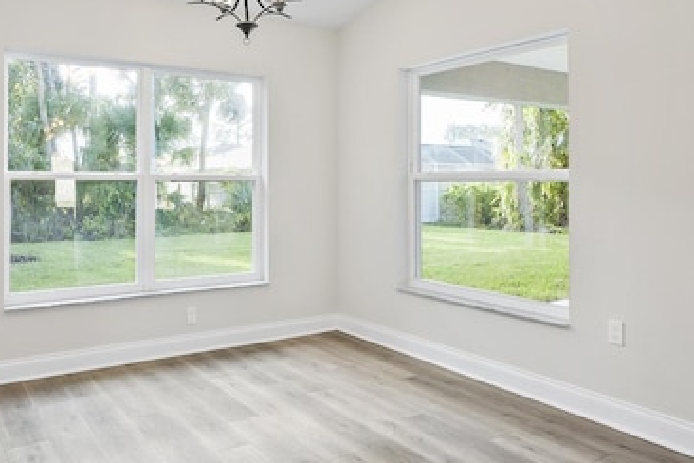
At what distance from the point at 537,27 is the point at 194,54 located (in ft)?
7.53

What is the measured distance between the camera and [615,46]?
125 inches

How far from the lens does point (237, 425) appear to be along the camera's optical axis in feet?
10.4

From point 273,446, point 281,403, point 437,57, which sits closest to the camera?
point 273,446

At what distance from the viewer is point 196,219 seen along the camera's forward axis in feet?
14.7

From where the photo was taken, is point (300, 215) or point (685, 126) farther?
point (300, 215)

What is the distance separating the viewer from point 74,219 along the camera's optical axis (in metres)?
3.91

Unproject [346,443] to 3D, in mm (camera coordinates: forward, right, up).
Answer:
(3022, -19, -1005)

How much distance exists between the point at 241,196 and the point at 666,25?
2972 millimetres

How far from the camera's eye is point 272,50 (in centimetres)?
463

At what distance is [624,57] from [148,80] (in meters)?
2.94

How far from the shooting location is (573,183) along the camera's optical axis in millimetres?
3465

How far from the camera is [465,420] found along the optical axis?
3.35 meters

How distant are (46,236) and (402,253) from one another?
2509mm

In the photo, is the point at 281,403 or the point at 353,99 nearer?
the point at 281,403

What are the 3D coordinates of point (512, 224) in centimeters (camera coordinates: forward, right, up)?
(395, 102, 5)

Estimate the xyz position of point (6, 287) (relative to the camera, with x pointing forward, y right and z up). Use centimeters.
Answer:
(365, -215, -36)

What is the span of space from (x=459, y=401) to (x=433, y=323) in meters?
0.79

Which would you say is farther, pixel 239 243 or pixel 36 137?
pixel 239 243

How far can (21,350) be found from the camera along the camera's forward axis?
3668 millimetres

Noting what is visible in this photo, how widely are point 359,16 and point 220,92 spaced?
4.12 ft

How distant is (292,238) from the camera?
489 centimetres

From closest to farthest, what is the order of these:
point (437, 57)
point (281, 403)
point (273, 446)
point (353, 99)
point (273, 446) < point (281, 403) < point (437, 57) < point (353, 99)
